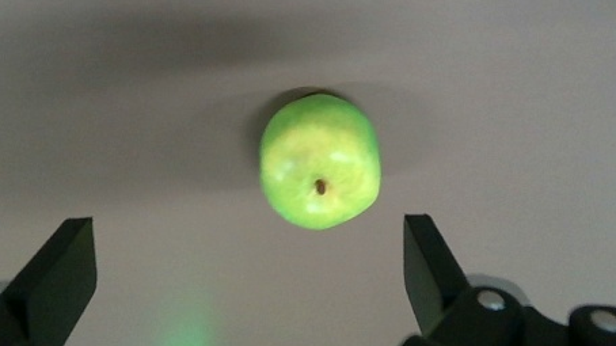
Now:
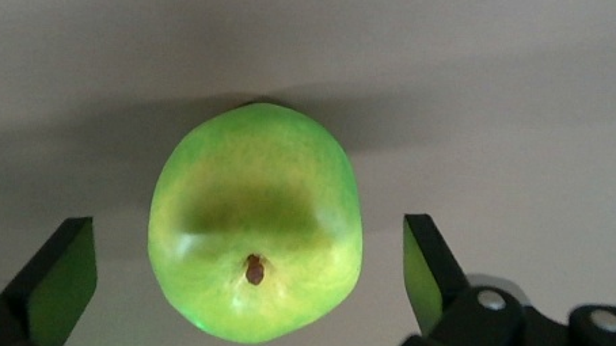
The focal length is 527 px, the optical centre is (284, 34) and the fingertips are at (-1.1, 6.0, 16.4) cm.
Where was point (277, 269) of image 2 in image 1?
[333, 186]
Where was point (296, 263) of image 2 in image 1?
[344, 183]
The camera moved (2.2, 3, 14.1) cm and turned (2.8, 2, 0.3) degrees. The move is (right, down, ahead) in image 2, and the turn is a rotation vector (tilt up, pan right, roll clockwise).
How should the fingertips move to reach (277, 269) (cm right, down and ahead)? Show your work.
Same point in image 1: (333, 186)
Lens distortion: small
Without the rotation = (333, 186) rotated by (-2.8, -2, -0.3) degrees = (316, 214)
Disparity in y = 214 - 269 = -55 px
Pixels from centre = 214 - 34 = 180 px
Depth = (focal length × move down - pixels from centre × move ahead) / disparity = (527 × 3 - 180 × 14.1) / (-55) = (1581 - 2538) / (-55) = -957 / (-55) = 17.4 cm
Right of the camera = (x - centre x) × depth / focal length = (277 - 284) × 17.4 / 527 = -0.2 cm
Down from the camera = (y - centre y) × depth / focal length = (269 - 34) × 17.4 / 527 = 7.8 cm
Offset = (right, down, depth) - fingertips = (-0.2, 7.8, 17.4) - (-1.1, 6.0, 16.4) = (0.9, 1.8, 1.0) cm
Is that point where the fingertips would close? no
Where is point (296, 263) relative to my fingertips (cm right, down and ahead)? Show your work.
Same point in image 1: (344, 183)
Lens distortion: small
Without the rotation = (344, 183) rotated by (-2.8, -2, -0.3) degrees = (327, 210)
Disparity in y = 210 - 263 = -53 px
Pixels from centre = 210 - 34 = 176 px
Depth = (focal length × move down - pixels from centre × move ahead) / disparity = (527 × 3 - 176 × 14.1) / (-53) = (1581 - 2481.6) / (-53) = -900.6 / (-53) = 17.0 cm
Right of the camera = (x - centre x) × depth / focal length = (296 - 284) × 17.0 / 527 = 0.4 cm
Down from the camera = (y - centre y) × depth / focal length = (263 - 34) × 17.0 / 527 = 7.4 cm
Offset = (right, down, depth) - fingertips = (0.4, 7.4, 17.0) - (-1.1, 6.0, 16.4) = (1.5, 1.4, 0.6) cm
Is that point where the fingertips would close? maybe
